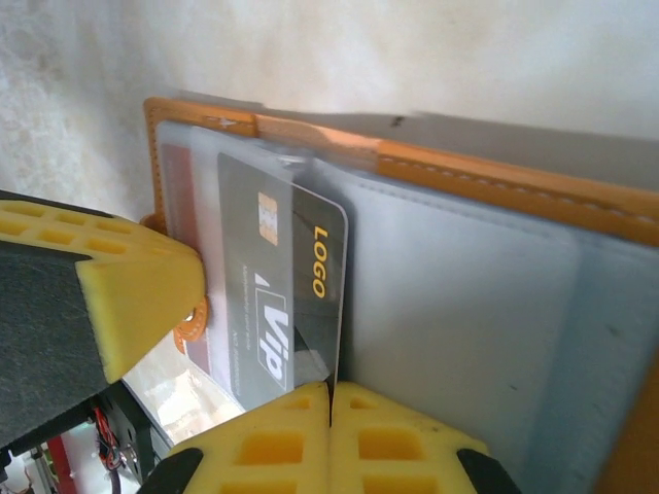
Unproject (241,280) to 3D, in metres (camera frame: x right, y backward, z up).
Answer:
(-0.025, -0.113, -0.008)

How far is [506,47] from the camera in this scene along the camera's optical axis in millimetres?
62

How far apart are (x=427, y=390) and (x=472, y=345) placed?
0.015 meters

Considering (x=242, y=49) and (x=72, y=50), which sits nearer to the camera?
(x=242, y=49)

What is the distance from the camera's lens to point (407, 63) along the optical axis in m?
0.073

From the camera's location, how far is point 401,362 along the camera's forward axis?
76mm

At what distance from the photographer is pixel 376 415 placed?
74 mm

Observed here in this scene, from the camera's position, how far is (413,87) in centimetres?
7.4

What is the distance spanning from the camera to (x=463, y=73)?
0.067 m

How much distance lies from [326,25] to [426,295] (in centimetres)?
5.9

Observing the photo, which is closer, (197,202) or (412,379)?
(412,379)

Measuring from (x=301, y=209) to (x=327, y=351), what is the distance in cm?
3.2

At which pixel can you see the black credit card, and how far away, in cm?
[273,298], 10.2 cm

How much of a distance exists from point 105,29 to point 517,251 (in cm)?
17.2

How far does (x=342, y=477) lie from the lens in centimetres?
5.7

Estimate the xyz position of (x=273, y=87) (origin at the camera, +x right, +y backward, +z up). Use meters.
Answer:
(-0.014, -0.099, 0.040)

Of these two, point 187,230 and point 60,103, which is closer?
point 187,230

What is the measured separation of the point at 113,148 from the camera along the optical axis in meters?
0.181
